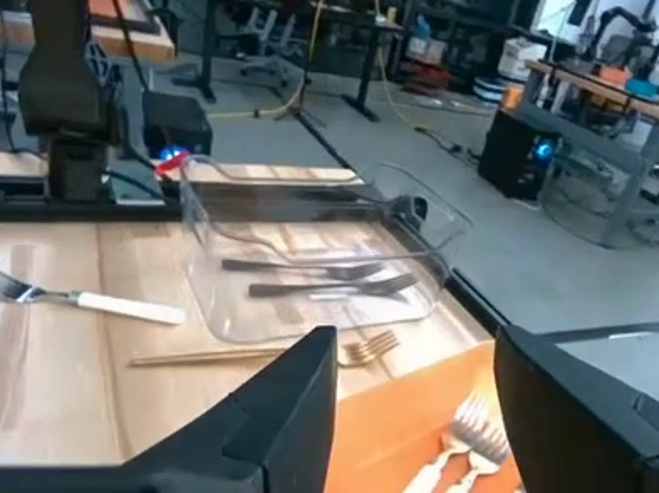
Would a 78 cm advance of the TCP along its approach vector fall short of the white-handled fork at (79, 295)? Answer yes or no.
no
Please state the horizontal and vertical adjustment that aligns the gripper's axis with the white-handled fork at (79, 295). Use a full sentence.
To center the white-handled fork at (79, 295) on the tool axis, the gripper moves 26 cm to the left and 13 cm down.
